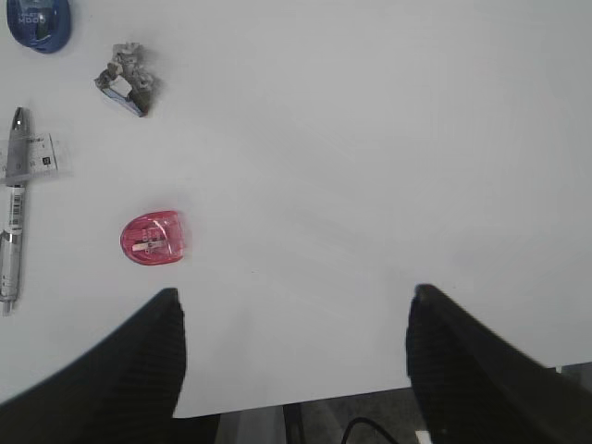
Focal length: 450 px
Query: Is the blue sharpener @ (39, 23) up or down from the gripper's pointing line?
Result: up
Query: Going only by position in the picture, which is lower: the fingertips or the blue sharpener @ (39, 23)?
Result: the fingertips
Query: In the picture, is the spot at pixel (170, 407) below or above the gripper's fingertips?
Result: below
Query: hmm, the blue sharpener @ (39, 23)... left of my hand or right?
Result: left
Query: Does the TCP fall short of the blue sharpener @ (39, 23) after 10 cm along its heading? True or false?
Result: true
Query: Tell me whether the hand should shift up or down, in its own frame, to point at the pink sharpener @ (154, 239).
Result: down
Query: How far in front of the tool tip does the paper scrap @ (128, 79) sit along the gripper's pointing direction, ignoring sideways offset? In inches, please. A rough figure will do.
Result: 9 in
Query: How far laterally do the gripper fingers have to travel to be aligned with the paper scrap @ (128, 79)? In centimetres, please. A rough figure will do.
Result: left 11 cm
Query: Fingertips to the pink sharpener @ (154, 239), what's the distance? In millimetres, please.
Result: 222 mm
